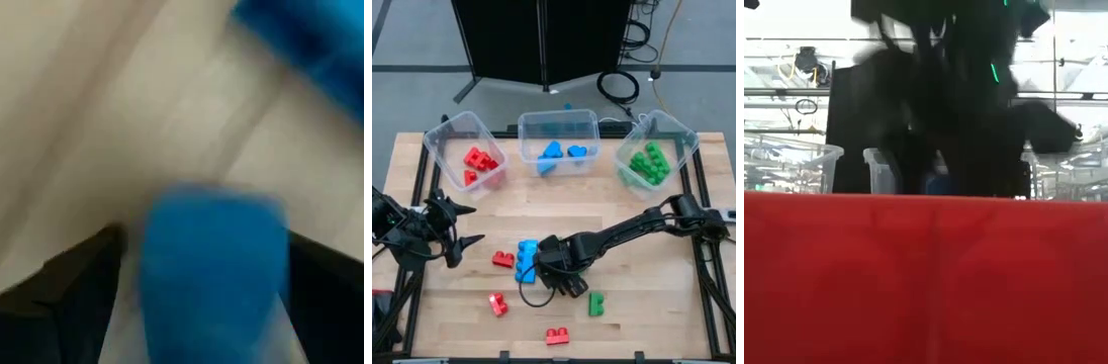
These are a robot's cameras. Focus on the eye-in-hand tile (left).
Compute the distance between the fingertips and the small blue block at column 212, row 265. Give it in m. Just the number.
0.021
